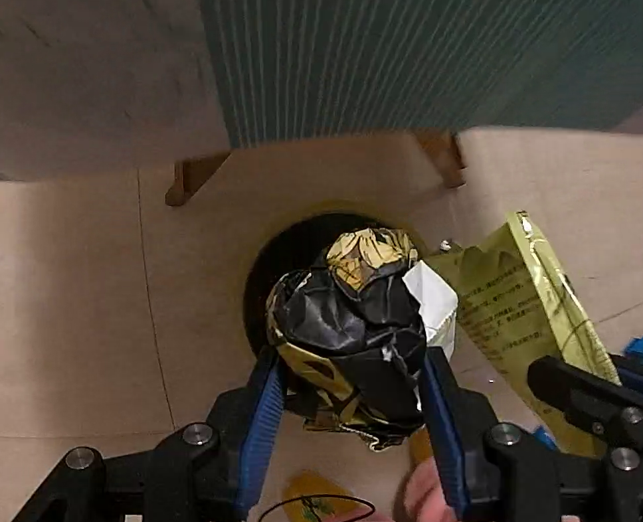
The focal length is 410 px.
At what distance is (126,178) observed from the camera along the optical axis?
697 mm

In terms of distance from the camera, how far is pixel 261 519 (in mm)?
609

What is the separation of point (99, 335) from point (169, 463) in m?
0.68

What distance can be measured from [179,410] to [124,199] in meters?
0.39

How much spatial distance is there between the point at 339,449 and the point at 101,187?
64.3cm

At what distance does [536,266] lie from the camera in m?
0.15

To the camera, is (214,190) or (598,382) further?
(214,190)

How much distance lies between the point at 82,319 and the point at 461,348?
68.0 centimetres

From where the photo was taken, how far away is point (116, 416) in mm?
621

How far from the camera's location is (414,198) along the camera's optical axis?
0.71m

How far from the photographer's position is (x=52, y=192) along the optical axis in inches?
26.90

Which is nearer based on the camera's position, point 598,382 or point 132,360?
point 598,382

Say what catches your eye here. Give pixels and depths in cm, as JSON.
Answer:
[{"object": "crumpled black-and-gold wrapper", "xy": [353, 321], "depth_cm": 12.8}]

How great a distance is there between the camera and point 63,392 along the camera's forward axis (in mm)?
619

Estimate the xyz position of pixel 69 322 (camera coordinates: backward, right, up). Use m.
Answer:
(-0.644, -0.468, -0.115)

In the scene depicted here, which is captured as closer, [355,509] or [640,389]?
[640,389]

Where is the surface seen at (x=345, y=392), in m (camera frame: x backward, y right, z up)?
(-0.124, 0.007, -0.042)

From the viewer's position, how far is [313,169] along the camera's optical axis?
0.72m
